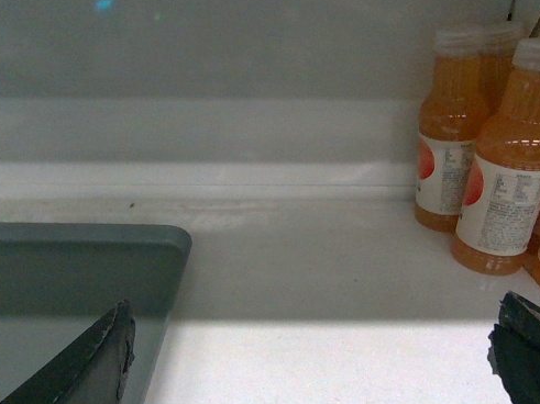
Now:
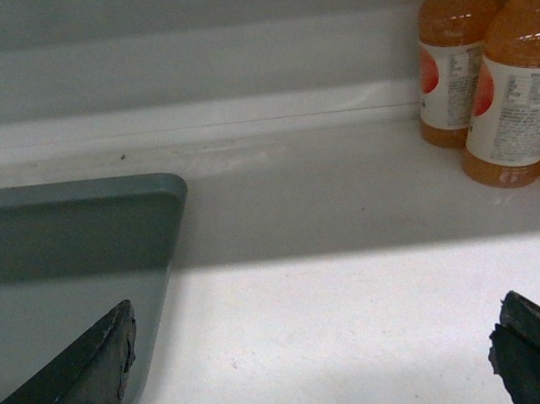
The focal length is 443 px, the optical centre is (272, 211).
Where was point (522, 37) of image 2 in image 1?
[510, 142]
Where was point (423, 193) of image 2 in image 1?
[413, 272]
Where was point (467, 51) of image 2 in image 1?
[461, 146]
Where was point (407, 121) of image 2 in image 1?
[402, 201]
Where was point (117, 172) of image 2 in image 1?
[124, 219]
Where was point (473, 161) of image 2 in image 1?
[461, 247]
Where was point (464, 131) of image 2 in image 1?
[455, 217]
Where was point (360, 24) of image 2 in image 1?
[366, 111]
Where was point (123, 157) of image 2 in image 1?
[132, 205]
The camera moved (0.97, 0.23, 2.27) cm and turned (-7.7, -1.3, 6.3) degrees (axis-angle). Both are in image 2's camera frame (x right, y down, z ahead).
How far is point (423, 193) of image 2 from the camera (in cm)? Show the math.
In image 1: (413, 272)
Lens distortion: small
With the camera's turn undone = (413, 272) rotated by (7.7, 1.3, -6.3) degrees = (426, 196)
Shift in x = 426 - 423 = 3 px, too small to triangulate
Depth by eye ≈ 38.5 cm
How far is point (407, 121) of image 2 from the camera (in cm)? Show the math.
In image 1: (402, 201)
Lens distortion: small
With the camera's turn undone = (402, 201) rotated by (7.7, 1.3, -6.3) degrees = (410, 126)
Shift in y = 126 - 121 = 5 px, too small to triangulate
Depth by eye ≈ 48.8 cm
